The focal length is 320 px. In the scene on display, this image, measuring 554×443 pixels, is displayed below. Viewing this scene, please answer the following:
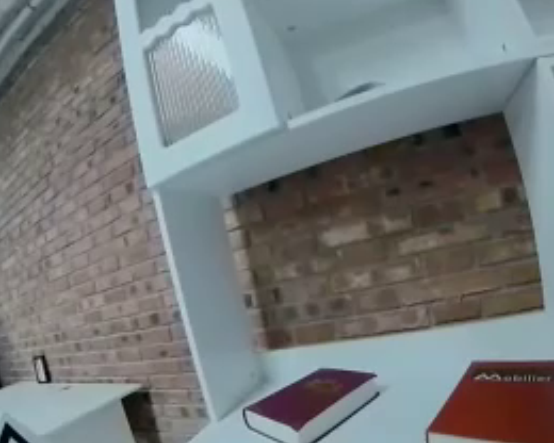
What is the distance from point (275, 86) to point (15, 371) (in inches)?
83.08

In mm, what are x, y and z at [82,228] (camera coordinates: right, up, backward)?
(-773, -6, -1160)

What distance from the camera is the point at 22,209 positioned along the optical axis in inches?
53.28

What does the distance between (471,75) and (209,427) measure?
0.773 metres

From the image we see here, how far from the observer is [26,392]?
1138 millimetres

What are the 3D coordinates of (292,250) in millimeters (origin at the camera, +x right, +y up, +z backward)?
(42, -74, -834)

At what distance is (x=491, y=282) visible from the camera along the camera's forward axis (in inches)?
25.68

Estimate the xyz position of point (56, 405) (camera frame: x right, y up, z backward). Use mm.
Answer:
(-808, -640, -884)

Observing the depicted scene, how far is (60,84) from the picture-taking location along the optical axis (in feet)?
4.085

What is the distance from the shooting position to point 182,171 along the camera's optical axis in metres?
0.595

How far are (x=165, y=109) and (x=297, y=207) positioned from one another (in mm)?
395

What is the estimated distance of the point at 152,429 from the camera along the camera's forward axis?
1.006 meters

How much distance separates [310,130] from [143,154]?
1.087 ft

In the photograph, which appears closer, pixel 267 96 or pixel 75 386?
pixel 267 96

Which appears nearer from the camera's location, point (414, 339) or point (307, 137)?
point (307, 137)

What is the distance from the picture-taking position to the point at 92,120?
1.145 metres

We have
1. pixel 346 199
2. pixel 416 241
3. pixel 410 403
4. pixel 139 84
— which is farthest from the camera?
pixel 346 199

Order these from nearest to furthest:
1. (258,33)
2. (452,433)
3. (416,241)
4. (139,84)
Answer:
(452,433), (258,33), (139,84), (416,241)

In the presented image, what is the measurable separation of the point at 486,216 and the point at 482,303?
19.8 centimetres

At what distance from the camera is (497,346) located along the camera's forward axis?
0.561 meters

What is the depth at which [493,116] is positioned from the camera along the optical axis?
26.18 inches

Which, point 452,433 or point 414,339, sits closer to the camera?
point 452,433

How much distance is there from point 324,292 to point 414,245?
0.247 meters
